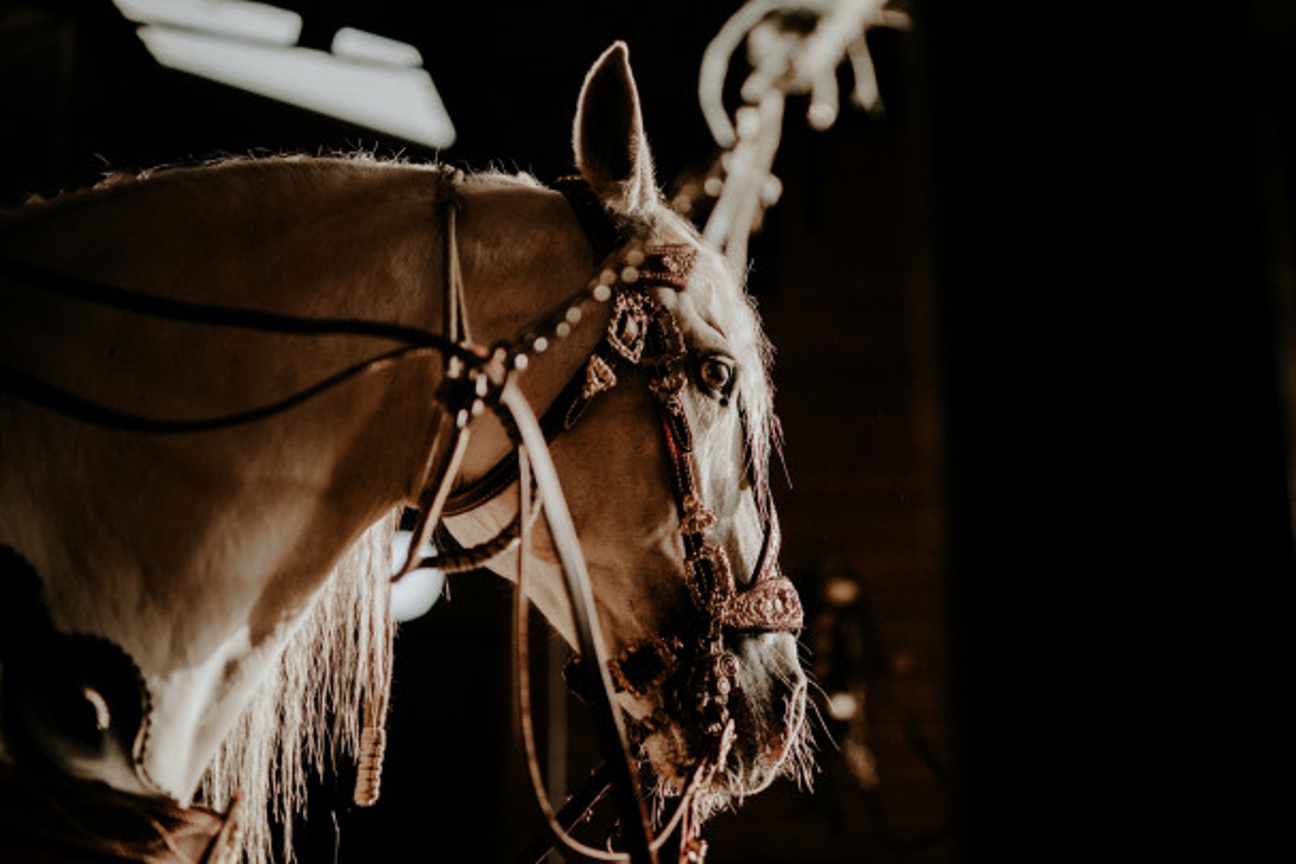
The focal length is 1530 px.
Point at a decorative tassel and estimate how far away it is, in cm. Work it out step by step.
Pixel: (376, 698)
Endpoints: (368, 805), (383, 570)
Apparent span = sqrt((383 - 368)^2 + (805 - 570)^2) = 235 px
Actual span ≈ 23.0 cm
Distance from the camera = focal length * actual span / apparent span = 1530 * 23.0 / 235 = 149.7 cm
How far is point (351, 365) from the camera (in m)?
1.366
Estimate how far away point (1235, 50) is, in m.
1.092
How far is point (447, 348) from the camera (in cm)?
134.7
